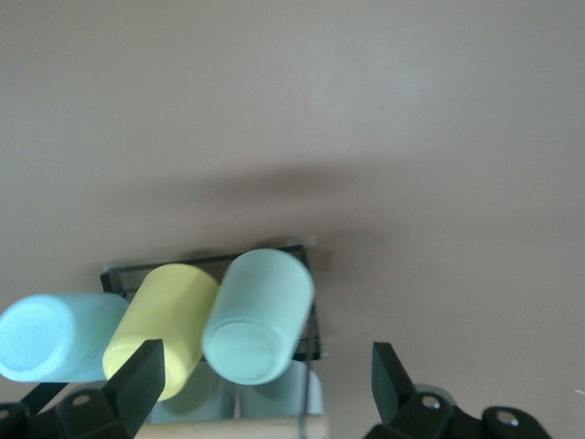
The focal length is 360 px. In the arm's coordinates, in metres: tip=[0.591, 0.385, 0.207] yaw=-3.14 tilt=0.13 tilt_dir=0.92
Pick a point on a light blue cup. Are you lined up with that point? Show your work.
Light blue cup: at (267, 290)
Going straight down, the gripper lands at: (290, 267)
Gap right in the picture ≈ -0.013 m
Gap up in the picture ≈ -0.006 m
Picture right, in the arm's axes = (cos(yaw), sin(yaw)) = (cos(-3.14), sin(-3.14)) = (-1.000, -0.002)
Picture up, in the arm's axes = (-sin(yaw), cos(yaw)) = (0.002, -1.000)
Move = gap right · picture right + gap up · picture up = -0.013 · (-1.000, -0.002) + (-0.006) · (0.002, -1.000) = (0.013, 0.006) m
Goal = tip + move = (0.591, 0.385) + (0.013, 0.006) = (0.604, 0.391) m
Distance to move = √(0.013² + 0.006²) = 0.014 m
Lined up (within 0.02 m)? 0.014 < 0.02, so yes
